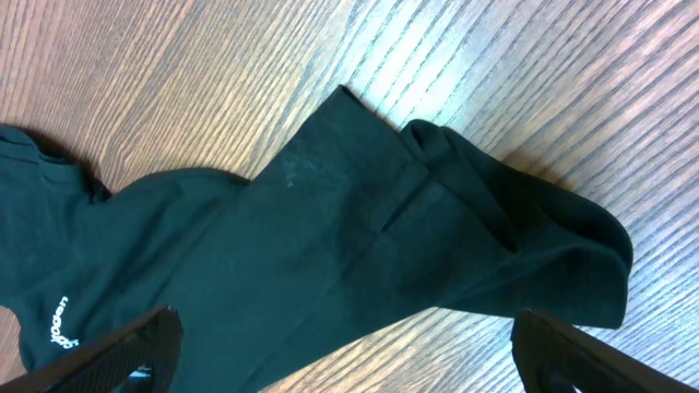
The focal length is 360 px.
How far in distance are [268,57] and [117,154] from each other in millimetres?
154

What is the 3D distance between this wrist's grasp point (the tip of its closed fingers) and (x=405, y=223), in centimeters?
12.2

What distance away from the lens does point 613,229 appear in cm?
17.7

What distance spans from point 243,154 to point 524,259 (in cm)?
18.6

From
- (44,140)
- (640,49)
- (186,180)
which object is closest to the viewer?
(640,49)

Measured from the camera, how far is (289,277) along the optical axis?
0.793 feet

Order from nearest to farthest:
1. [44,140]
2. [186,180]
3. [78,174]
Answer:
[186,180]
[78,174]
[44,140]

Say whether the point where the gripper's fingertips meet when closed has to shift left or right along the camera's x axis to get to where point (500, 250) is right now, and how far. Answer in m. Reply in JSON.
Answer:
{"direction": "right", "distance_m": 0.083}

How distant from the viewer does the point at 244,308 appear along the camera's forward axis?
25.8 cm

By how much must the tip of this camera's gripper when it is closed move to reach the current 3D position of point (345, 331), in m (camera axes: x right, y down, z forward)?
(0.000, 0.057, 0.143)

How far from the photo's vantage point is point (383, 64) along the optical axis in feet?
0.669

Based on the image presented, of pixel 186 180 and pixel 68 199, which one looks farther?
pixel 68 199

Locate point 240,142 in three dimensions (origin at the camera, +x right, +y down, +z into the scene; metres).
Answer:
(-0.072, -0.036, 0.242)

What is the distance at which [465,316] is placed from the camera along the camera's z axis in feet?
0.713

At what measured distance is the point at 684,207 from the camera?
0.173m

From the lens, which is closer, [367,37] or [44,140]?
[367,37]

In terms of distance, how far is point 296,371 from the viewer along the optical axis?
0.868 ft

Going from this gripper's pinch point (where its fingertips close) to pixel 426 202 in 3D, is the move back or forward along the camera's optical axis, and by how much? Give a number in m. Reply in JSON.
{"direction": "forward", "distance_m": 0.108}

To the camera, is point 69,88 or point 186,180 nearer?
point 186,180

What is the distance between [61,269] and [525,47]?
391mm

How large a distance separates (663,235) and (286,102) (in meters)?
0.220

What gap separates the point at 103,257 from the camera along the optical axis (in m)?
0.283

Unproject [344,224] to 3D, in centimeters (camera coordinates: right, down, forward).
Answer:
(-0.1, 1.8, 22.2)

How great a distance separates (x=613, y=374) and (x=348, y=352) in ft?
0.681

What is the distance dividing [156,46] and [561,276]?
296 millimetres

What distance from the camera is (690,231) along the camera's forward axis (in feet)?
0.570

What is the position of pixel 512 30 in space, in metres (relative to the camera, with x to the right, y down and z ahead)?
(0.086, -0.085, 0.181)
